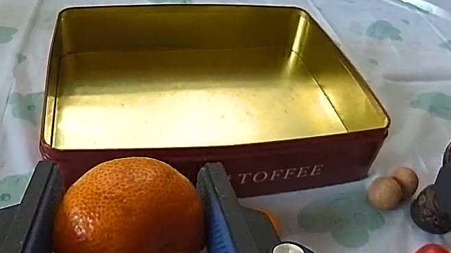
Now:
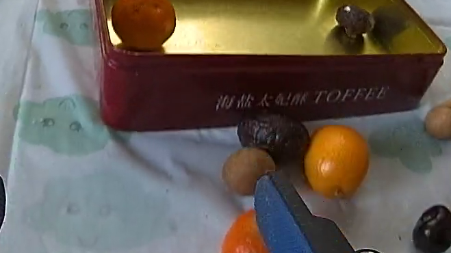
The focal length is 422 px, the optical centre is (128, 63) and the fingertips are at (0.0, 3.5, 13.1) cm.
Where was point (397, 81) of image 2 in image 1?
[343, 153]
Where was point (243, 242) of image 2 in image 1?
out of view
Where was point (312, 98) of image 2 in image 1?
[239, 179]
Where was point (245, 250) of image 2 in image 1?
out of view
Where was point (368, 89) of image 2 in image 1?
[298, 168]
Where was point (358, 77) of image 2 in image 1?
[289, 159]
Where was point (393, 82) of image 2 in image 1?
[336, 156]
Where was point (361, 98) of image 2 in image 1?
[293, 176]
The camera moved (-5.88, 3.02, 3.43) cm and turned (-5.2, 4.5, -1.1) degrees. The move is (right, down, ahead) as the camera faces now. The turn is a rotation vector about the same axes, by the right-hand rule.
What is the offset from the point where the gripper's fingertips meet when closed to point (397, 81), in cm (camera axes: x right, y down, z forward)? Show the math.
Match in image 1: (343, 153)
Lens distortion: too large to triangulate
Depth ≈ 22.8 cm
Right of the camera ≈ 17.0 cm
Down from the camera ≈ 1.1 cm
From the fingertips = (right, down, depth) - fingertips = (17.0, 1.1, 22.8) - (0.0, 3.5, 13.1) = (17.0, -2.4, 9.7) cm
Would closing now pinch that exact spot? no
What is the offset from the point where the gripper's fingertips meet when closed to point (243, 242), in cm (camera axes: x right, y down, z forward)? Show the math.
Match in image 1: out of view, so can't triangulate
Depth ≈ 14.8 cm
Right of the camera ≈ 4.4 cm
Down from the camera ≈ 6.9 cm
From the fingertips = (right, down, depth) - fingertips = (4.4, 6.9, 14.8) - (0.0, 3.5, 13.1) = (4.4, 3.4, 1.7) cm
Would closing now pinch that exact spot? no
